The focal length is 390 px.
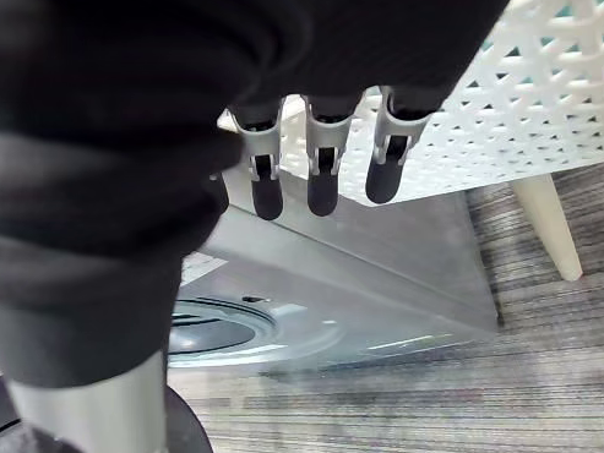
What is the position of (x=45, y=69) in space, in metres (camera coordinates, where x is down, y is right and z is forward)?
(-0.018, -0.030, 0.044)

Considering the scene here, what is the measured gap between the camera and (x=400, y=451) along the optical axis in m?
0.94

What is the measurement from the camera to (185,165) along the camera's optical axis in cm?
6.0

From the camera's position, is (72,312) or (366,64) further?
(366,64)

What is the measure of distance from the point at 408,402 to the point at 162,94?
40.96 inches

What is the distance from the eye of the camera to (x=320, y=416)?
1.09m

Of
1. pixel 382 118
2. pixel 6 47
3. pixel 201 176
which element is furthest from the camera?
pixel 382 118

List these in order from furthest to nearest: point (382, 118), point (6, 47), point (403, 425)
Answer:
point (403, 425)
point (382, 118)
point (6, 47)

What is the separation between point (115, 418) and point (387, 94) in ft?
0.39

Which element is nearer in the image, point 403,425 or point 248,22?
point 248,22

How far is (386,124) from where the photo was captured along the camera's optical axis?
0.15 meters

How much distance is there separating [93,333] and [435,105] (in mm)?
113

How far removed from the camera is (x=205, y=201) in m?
0.07

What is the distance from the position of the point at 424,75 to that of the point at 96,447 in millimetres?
102

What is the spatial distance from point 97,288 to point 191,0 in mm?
42

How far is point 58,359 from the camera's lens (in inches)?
2.36

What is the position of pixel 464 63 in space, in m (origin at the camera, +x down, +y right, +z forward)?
(-0.033, 0.033, 0.087)

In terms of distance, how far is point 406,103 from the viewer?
13.1 cm

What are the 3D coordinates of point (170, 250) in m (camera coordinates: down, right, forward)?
(0.004, -0.022, 0.064)

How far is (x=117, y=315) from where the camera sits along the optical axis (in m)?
0.06

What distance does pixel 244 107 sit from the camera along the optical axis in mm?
143

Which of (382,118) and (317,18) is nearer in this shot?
(317,18)
